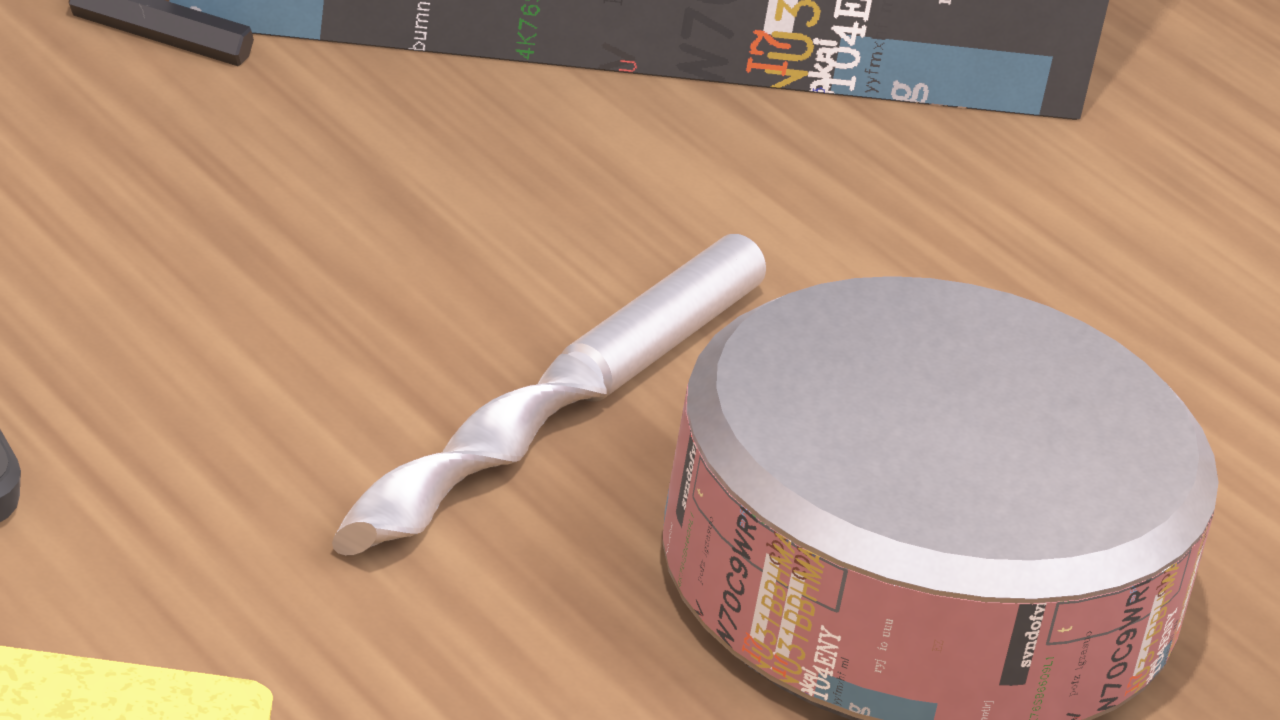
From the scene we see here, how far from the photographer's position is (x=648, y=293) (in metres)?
0.610

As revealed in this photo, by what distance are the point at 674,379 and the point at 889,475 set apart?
0.084 m

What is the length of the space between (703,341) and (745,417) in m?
0.082

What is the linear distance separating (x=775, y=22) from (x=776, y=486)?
186 mm

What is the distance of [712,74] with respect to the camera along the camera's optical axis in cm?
69.6

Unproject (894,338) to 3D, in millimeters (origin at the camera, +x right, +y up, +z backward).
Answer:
(41, 3, -563)

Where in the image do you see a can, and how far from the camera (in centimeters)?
[936,504], 52.6 centimeters

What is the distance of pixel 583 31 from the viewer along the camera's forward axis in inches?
27.16

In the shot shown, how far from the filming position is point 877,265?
25.55 inches

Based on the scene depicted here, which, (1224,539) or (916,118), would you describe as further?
(916,118)

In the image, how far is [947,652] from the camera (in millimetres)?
521

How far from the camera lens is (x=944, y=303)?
574 millimetres

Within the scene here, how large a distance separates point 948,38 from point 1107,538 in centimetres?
19.2

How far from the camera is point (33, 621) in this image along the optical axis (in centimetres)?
52.9

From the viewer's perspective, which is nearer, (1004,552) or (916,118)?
(1004,552)

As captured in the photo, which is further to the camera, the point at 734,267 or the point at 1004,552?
the point at 734,267

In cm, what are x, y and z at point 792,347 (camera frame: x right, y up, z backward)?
(2.4, 0.2, -55.7)

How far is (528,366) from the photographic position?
0.605 m
